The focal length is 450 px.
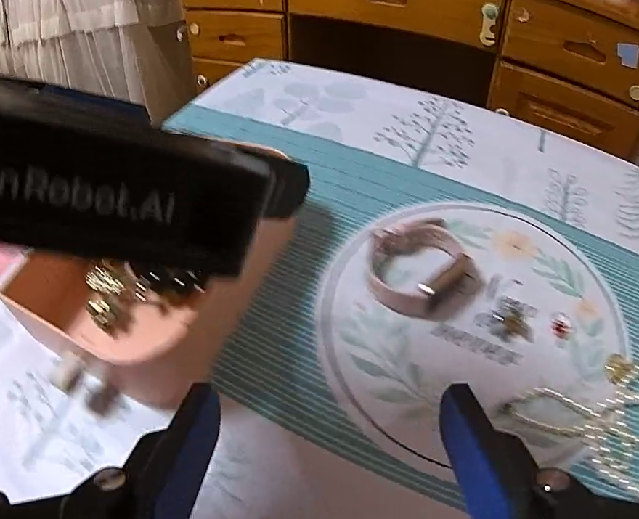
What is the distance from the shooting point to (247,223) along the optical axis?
0.076 m

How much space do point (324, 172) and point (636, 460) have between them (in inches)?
11.78

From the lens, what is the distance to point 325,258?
0.949ft

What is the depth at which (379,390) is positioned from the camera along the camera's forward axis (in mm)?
226

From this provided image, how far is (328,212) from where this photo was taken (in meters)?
0.317

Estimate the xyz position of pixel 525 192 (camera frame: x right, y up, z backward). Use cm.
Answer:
(16.6, 5.5, -33.0)

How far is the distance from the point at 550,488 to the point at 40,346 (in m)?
0.289

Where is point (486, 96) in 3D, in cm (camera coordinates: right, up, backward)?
(37.9, 37.6, -91.9)

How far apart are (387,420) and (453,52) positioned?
906 millimetres

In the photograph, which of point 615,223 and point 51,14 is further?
point 51,14

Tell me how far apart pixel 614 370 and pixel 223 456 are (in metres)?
0.229

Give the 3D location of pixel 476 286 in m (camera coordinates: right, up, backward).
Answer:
(0.100, -0.017, -0.270)

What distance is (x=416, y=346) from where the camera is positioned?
0.243 meters

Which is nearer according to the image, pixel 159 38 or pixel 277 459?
pixel 277 459

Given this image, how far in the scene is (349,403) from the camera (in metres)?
0.222

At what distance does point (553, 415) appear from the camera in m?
0.209

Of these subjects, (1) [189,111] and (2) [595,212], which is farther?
(1) [189,111]

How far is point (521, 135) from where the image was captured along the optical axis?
0.387 meters

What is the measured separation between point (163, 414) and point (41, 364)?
0.098 m

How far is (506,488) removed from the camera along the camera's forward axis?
2.90 inches

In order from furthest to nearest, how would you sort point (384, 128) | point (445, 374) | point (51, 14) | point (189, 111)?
1. point (51, 14)
2. point (189, 111)
3. point (384, 128)
4. point (445, 374)

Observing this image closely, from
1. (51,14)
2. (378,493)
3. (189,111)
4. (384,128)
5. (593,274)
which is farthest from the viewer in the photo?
(51,14)

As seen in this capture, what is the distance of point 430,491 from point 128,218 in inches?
7.49
